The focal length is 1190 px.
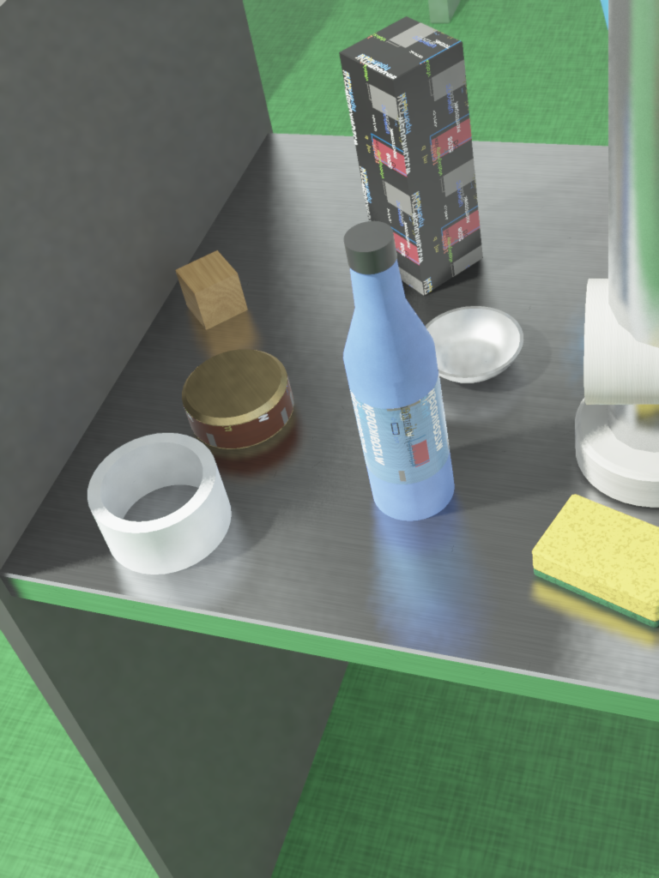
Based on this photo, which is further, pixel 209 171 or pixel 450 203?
pixel 209 171

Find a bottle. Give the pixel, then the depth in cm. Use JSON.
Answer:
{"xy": [395, 383], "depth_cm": 75.6}

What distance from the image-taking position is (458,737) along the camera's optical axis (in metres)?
1.623

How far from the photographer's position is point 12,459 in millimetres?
885

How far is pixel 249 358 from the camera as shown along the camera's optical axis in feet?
3.118

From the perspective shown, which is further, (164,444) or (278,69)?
(278,69)

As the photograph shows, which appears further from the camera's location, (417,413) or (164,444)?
(164,444)

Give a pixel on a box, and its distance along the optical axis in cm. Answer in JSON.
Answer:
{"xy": [416, 147], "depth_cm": 92.4}

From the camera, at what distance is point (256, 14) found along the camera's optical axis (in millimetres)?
3185

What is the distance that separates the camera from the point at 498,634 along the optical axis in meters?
0.776

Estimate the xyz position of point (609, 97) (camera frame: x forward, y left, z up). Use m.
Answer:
(0.647, -0.152, 0.186)

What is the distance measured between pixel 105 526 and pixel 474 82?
2181 mm

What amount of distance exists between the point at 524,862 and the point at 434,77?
1.011m

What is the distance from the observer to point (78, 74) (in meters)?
0.905

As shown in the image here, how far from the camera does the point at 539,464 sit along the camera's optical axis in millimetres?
870

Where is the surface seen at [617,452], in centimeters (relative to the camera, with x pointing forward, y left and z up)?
(81.9, -19.8, -0.9)

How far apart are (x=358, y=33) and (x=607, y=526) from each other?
8.142ft

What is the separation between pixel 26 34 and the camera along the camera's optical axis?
2.750 feet

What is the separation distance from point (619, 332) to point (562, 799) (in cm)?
96.0
